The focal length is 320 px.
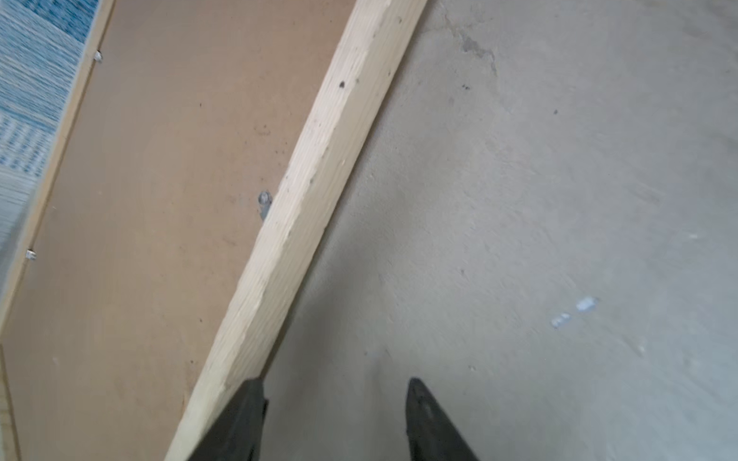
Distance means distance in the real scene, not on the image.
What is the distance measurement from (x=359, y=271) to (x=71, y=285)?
10.11 inches

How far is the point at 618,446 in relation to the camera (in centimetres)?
11.3

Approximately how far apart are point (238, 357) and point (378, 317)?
0.06 metres

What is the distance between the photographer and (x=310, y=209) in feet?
0.42

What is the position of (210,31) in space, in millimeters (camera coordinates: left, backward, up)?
(103, -190, 121)

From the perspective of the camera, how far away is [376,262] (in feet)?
0.52

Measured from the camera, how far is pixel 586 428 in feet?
0.39

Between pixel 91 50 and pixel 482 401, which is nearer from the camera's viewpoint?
pixel 482 401

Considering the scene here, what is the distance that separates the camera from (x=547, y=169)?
0.14 metres

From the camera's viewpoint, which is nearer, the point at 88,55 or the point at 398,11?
the point at 398,11

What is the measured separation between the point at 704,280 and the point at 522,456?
0.259 feet

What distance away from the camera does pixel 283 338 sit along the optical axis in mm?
171

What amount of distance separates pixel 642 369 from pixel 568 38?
0.407ft

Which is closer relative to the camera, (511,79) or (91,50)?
(511,79)

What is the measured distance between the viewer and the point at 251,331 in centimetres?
12.9

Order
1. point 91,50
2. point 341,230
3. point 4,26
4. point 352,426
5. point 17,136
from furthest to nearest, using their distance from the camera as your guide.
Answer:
point 17,136 > point 4,26 > point 91,50 > point 341,230 > point 352,426

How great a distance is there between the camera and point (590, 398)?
119 mm

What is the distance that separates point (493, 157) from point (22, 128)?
23.51 inches

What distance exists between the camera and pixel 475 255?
142 mm

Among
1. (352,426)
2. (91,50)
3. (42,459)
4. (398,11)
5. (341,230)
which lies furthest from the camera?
(91,50)

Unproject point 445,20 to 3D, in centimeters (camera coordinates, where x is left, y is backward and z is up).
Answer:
(-4.0, -17.3, 10.6)

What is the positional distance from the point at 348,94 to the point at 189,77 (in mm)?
141

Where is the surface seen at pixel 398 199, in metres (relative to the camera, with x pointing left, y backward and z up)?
(-0.014, -0.162, 0.015)
